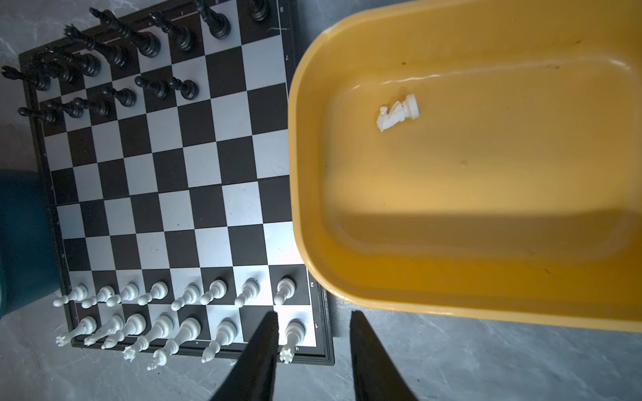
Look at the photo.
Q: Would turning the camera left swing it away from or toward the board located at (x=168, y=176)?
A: Toward
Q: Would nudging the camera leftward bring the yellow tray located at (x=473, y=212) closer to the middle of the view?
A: No
